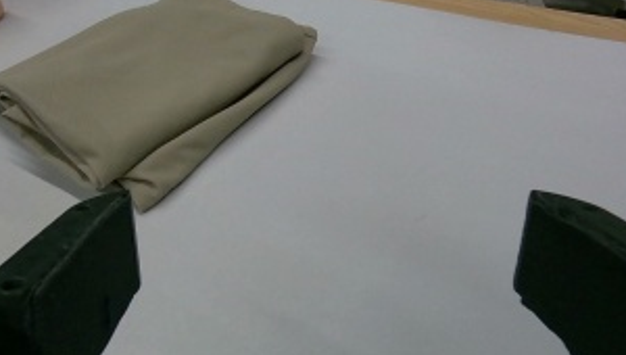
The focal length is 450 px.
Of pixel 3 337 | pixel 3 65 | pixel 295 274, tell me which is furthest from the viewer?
pixel 3 65

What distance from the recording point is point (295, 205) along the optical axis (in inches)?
8.49

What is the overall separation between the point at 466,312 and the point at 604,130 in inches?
5.84

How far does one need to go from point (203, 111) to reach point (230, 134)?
0.021m

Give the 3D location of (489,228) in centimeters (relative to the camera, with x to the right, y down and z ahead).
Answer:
(7.7, 2.2, 20.3)

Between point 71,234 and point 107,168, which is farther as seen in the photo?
point 107,168

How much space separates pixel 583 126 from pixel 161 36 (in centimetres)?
26.2

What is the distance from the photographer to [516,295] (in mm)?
178

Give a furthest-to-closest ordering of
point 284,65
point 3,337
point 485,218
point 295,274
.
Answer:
point 284,65
point 485,218
point 295,274
point 3,337

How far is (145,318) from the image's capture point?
0.563 feet

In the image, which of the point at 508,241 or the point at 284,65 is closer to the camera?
the point at 508,241

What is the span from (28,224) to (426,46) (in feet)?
0.902

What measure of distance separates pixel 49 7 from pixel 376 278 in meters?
0.419

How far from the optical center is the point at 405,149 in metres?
0.246

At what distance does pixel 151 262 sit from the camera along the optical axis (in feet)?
0.630

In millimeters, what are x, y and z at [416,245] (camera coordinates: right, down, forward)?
(44, 29, 197)

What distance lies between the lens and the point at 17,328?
59 millimetres

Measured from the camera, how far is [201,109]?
0.245 metres

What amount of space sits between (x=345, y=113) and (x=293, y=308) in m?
0.134

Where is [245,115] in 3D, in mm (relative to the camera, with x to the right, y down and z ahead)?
(-40, -36, 261)

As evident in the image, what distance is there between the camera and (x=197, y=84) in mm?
254

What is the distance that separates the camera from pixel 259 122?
0.268 m

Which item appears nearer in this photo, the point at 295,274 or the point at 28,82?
the point at 295,274
